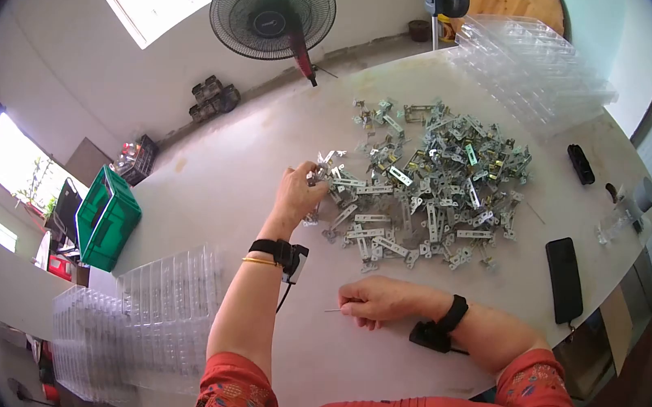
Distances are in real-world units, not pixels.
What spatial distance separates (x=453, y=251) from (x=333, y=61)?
2232mm

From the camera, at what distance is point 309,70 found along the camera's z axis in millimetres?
996

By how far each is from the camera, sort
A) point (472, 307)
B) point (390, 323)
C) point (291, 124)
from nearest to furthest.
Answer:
1. point (472, 307)
2. point (390, 323)
3. point (291, 124)

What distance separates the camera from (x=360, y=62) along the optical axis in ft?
6.595

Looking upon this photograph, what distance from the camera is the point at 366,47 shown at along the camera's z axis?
2135 mm

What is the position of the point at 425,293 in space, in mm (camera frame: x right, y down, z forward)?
(143, 130, 326)

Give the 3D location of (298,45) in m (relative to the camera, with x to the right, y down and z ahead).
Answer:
(-0.116, -0.660, 0.893)

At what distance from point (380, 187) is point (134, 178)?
2918 mm

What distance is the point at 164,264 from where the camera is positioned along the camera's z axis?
1.762ft

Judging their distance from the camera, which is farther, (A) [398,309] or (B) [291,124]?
(B) [291,124]

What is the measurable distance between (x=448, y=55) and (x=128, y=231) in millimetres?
1307

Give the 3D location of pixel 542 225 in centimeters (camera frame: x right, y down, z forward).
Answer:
(43.4, 4.4, 36.2)

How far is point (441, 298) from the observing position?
31.5 centimetres

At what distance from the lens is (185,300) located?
19.45 inches

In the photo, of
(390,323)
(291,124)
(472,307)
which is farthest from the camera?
(291,124)

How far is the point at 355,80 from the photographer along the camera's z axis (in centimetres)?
72.1

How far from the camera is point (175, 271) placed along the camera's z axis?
1.726 feet

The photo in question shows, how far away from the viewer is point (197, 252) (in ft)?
1.740

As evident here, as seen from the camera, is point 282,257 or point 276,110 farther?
point 276,110

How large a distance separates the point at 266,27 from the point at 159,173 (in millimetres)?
657

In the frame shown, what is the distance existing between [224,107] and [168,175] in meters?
1.876

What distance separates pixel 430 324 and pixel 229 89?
2636mm
